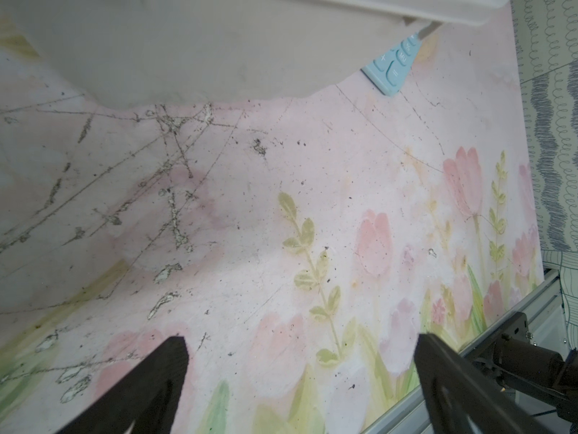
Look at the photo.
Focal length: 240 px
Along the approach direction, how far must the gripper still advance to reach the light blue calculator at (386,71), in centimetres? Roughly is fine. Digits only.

25

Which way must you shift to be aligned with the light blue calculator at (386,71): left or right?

right

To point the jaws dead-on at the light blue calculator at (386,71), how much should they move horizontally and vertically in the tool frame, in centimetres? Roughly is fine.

right 10, up 10

